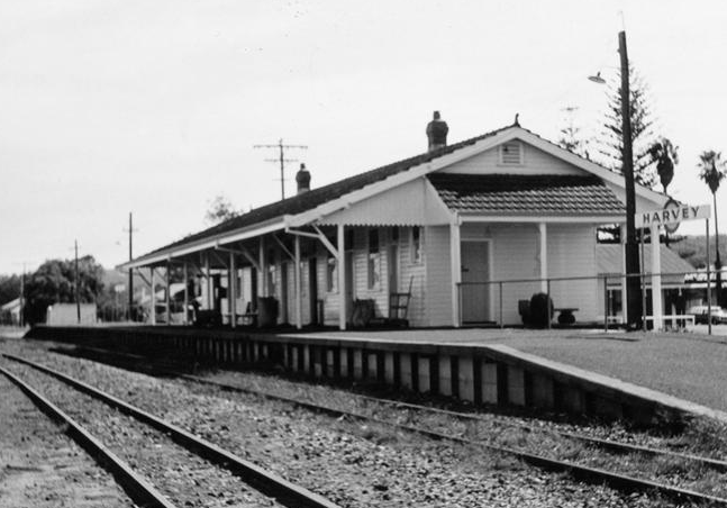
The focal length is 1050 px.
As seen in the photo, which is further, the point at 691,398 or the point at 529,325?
the point at 529,325

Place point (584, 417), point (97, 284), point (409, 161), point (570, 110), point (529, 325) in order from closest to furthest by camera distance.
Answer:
point (584, 417) → point (570, 110) → point (529, 325) → point (409, 161) → point (97, 284)

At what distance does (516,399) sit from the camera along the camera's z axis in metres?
12.1

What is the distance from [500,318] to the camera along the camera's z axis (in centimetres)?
1879

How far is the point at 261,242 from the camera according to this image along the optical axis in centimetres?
2389

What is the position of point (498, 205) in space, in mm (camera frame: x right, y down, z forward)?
(2576, -934, 19991)

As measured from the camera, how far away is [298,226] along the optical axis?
1987cm

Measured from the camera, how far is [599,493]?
25.7ft

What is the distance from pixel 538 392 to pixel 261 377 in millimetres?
6694

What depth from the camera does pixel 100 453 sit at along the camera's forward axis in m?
9.59

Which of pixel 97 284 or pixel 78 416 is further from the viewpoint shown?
pixel 97 284

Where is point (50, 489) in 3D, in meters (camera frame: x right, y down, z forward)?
(-2.56, 1.92, 8.54)

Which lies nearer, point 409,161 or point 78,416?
point 78,416

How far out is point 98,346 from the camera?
3071 centimetres

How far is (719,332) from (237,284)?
64.6 ft

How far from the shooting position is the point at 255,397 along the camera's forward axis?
1413 cm

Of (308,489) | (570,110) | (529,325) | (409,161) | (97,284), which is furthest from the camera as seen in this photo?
(97,284)

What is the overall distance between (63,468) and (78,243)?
4466 millimetres

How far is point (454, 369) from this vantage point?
13.6 m

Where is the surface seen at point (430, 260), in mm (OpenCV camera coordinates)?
(1299, 119, 20163)

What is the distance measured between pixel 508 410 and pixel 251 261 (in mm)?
15370

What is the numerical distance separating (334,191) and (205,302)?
60.7 ft

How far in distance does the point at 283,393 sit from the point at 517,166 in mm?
8402
